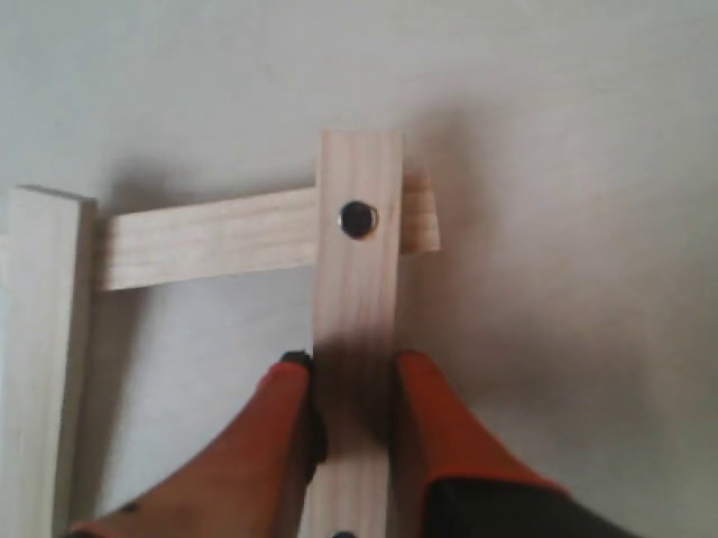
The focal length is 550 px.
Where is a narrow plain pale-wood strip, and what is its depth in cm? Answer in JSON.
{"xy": [360, 163], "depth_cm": 10.5}
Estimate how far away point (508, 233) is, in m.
0.131
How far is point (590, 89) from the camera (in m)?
0.127
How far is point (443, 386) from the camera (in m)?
0.096
